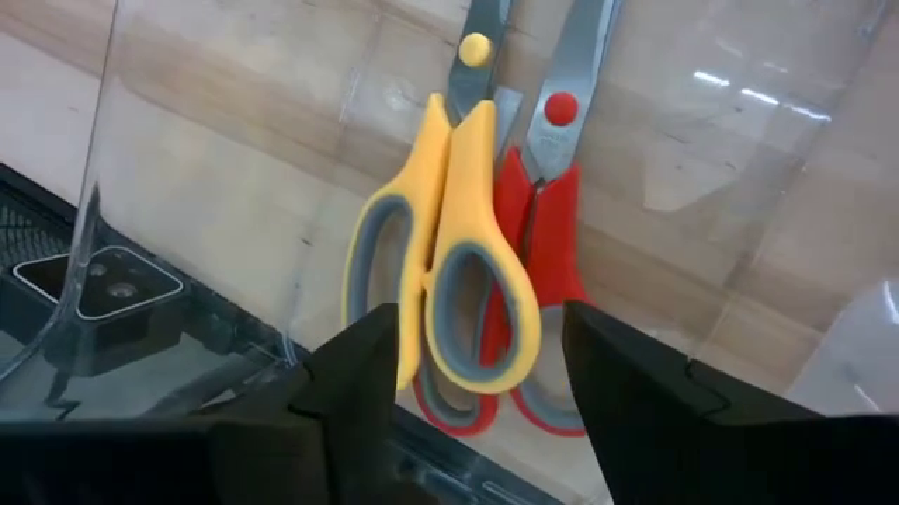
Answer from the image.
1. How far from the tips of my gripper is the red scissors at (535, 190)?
roughly 5.4 cm
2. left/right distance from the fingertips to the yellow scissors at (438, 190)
left: 1.3 cm
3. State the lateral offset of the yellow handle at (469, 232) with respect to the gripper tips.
left: 0.4 cm
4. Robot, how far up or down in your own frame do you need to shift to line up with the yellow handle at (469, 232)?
up: 1.2 cm
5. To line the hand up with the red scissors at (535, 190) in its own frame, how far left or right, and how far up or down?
right: 1.7 cm, up: 2.2 cm
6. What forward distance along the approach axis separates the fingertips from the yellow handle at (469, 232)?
roughly 3.5 cm
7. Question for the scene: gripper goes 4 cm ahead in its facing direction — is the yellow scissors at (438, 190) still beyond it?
yes
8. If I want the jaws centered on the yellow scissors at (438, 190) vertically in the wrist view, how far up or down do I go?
up: 2.2 cm
